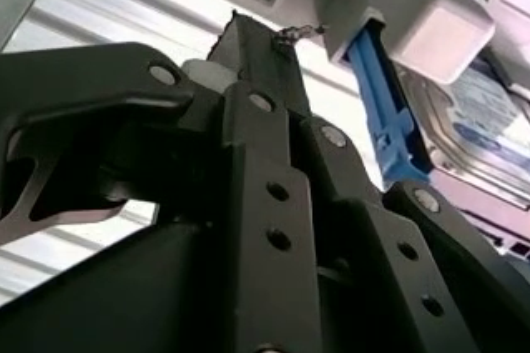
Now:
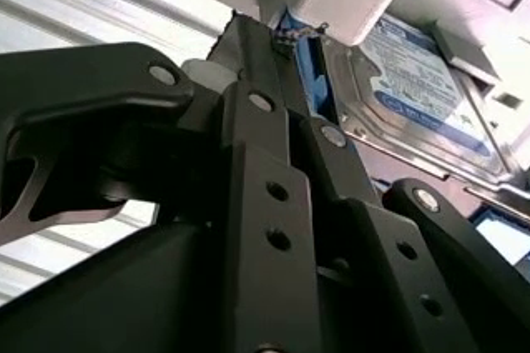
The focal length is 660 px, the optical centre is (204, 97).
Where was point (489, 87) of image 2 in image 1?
out of view
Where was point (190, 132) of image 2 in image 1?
on the gripper
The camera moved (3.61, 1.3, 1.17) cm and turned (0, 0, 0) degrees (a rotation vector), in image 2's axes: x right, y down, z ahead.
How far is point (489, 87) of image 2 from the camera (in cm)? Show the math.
Same point in image 1: out of view, so can't triangulate
Depth: about 34.4 cm
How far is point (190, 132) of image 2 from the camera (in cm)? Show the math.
Same point in image 1: it moves with the camera, so can't triangulate
Depth: about 11.4 cm
